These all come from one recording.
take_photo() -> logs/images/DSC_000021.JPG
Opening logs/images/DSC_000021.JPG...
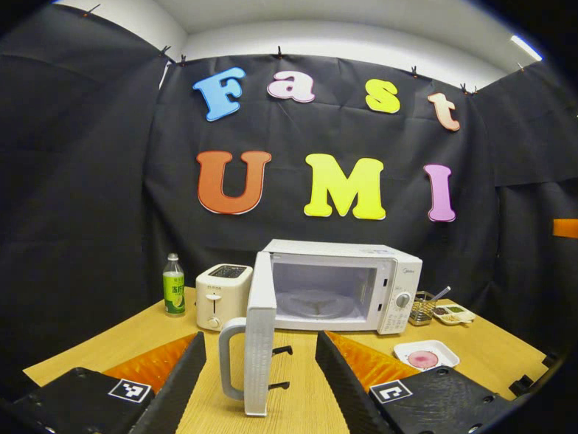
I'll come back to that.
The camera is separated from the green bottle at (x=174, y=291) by 55.4 cm.
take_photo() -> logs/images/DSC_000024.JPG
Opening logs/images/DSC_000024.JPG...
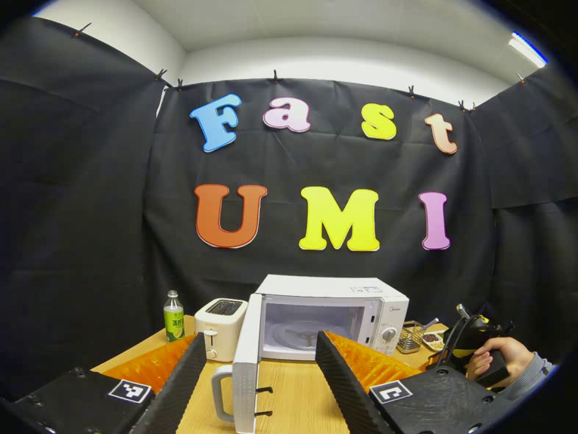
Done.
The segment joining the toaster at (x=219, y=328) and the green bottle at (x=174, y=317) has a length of 15.6 cm.
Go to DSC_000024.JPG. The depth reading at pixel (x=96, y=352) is 55.5 cm.
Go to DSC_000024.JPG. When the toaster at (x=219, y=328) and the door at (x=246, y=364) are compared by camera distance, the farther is the toaster.
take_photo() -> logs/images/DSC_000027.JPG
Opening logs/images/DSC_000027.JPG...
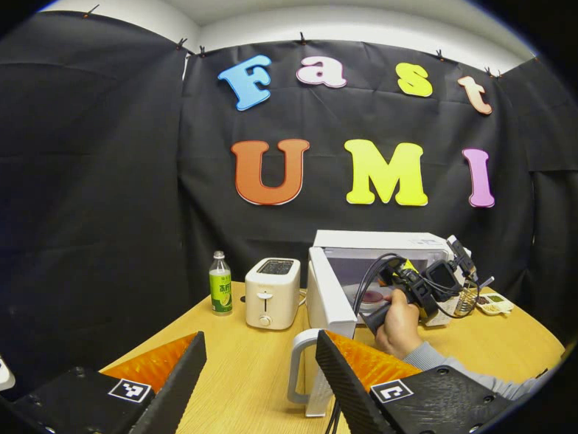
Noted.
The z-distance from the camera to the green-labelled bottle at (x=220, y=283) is 57.8 cm.
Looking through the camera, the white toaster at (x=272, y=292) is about 52.1 cm away.
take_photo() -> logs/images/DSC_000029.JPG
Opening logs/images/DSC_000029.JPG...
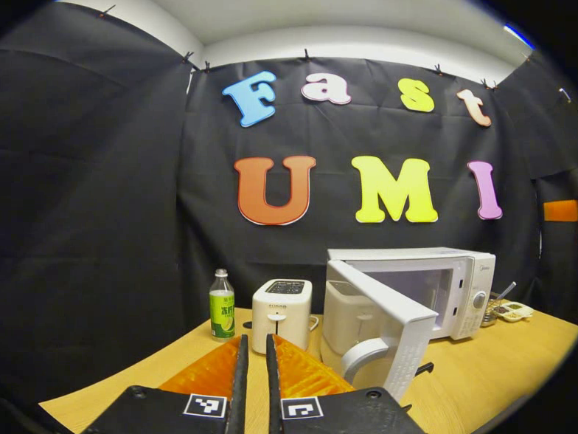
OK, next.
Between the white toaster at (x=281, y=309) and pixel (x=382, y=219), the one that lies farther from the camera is pixel (x=382, y=219).
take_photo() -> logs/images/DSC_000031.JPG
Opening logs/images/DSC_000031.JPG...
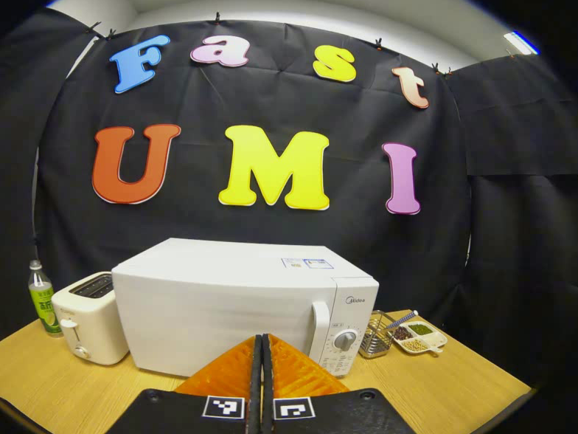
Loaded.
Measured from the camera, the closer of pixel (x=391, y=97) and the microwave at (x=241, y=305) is the microwave at (x=241, y=305).
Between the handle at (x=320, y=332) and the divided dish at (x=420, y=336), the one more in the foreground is the handle.
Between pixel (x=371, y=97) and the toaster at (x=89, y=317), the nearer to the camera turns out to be the toaster at (x=89, y=317).
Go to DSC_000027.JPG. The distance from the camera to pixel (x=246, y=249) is 91.8 cm.
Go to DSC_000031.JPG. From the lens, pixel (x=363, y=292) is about 32.7 cm away.
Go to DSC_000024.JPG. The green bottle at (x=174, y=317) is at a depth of 55.5 cm.
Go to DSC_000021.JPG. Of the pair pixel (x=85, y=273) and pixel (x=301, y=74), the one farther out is pixel (x=301, y=74).
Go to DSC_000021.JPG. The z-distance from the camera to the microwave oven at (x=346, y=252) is 59.3 cm.
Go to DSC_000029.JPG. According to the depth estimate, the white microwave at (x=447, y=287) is 44.1 cm from the camera.
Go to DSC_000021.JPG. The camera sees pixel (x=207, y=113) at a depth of 95.8 cm.
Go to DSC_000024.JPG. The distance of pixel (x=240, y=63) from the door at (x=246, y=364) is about 156.7 cm.
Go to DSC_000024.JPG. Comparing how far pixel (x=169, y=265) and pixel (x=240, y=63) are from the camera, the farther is pixel (x=240, y=63).
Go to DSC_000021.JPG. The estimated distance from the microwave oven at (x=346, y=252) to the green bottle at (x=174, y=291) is 47.6 cm.
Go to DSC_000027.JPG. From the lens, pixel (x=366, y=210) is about 88.5 cm away.
